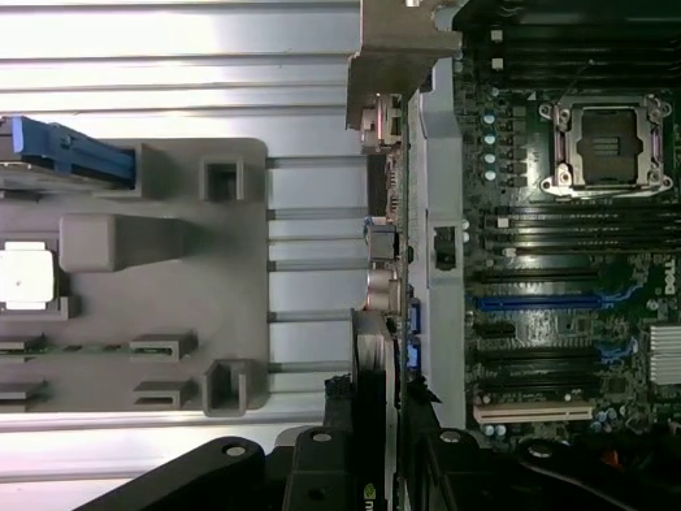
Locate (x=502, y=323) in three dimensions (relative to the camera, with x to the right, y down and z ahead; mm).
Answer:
(122, 51, 383)

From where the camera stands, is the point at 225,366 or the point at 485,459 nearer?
the point at 485,459

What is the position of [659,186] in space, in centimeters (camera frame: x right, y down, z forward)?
(24.1, -5.2, 37.6)

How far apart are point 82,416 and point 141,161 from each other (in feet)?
0.682

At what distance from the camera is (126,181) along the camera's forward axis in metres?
0.348

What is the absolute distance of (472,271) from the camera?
1.253 ft

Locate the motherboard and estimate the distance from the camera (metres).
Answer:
(588, 262), 0.381 metres

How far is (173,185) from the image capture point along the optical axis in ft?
1.280

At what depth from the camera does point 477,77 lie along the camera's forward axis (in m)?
0.372

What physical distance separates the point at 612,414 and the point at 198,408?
0.314 meters

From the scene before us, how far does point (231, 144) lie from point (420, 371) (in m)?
0.233

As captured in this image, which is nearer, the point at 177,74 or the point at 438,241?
the point at 438,241

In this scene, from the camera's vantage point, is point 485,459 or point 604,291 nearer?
point 485,459

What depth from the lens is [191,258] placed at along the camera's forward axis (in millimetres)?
394

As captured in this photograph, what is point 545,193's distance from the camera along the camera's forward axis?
1.239ft

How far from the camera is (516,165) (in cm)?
37.3

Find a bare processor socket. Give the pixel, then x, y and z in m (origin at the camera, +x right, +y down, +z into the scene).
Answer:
(610, 146), at (0.202, -0.082, 0.374)

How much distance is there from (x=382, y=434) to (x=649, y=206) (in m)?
0.340

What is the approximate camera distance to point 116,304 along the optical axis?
39.4 centimetres
